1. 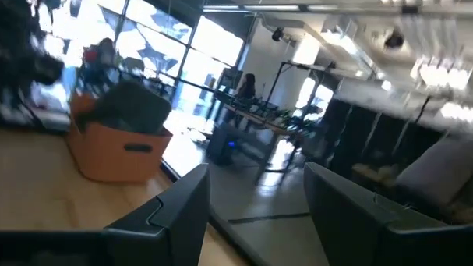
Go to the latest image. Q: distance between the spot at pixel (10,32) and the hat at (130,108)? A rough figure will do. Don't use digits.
twenty-five centimetres
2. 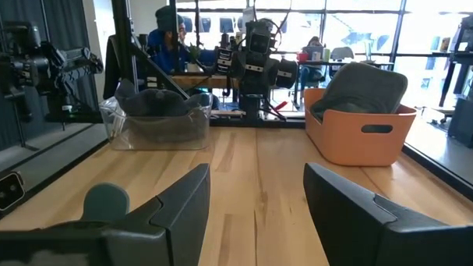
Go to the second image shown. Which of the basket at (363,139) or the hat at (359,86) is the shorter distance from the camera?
the basket
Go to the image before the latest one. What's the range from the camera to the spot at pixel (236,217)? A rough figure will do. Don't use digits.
two hundred sixty-seven centimetres
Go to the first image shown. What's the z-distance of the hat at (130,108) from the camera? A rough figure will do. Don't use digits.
sixty-two centimetres
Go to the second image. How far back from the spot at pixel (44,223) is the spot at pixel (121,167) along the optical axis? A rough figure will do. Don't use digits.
sixteen centimetres
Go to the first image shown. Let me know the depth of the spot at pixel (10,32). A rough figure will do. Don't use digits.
forty-five centimetres
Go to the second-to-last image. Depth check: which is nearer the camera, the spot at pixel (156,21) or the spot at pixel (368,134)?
the spot at pixel (368,134)
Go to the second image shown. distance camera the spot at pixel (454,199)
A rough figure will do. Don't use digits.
forty-two centimetres
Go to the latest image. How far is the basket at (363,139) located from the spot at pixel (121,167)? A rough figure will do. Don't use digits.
forty-nine centimetres
